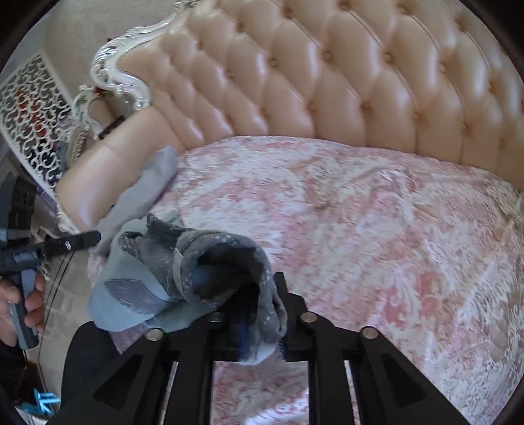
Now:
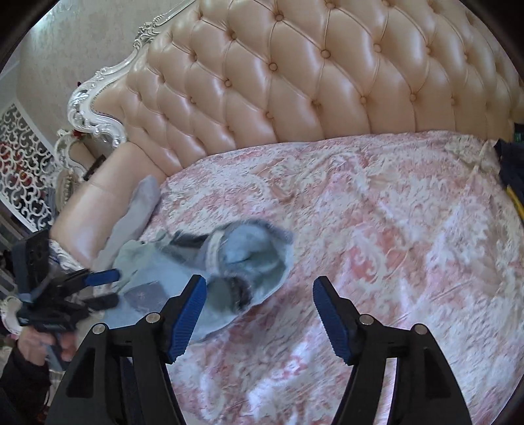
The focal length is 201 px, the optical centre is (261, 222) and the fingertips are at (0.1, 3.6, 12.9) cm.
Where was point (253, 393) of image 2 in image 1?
[252, 420]
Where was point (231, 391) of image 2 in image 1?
[225, 407]
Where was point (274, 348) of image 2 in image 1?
[283, 378]
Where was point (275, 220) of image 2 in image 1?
[305, 228]
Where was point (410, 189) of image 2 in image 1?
[454, 231]
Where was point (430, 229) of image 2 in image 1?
[465, 280]
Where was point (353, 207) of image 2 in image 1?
[397, 238]
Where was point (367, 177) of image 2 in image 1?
[413, 205]
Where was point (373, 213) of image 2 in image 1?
[416, 250]
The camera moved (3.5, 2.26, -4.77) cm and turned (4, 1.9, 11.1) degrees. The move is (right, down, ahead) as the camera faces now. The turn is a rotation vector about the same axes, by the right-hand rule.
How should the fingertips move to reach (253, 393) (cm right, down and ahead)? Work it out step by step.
Match in image 1: (252, 420)
Lens distortion: too large to triangulate
Depth by eye ≈ 15.5 cm
Right of the camera ≈ -0.9 cm
Down from the camera ≈ 18.2 cm
From the fingertips = (right, down, depth) - fingertips = (-0.9, 18.2, 15.5) - (0.1, 3.6, 12.9) = (-1.0, 14.6, 2.6) cm
Would closing now pinch that exact spot? no
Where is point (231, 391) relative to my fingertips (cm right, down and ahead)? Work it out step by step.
Match in image 1: (225, 407)
Lens distortion: too large to triangulate
Depth by eye ≈ 16.4 cm
Right of the camera ≈ -3.4 cm
Down from the camera ≈ 19.1 cm
From the fingertips = (right, down, depth) - fingertips = (-3.4, 19.1, 16.4) - (0.1, 3.6, 12.9) = (-3.5, 15.5, 3.5) cm
Would closing now pinch that exact spot? no
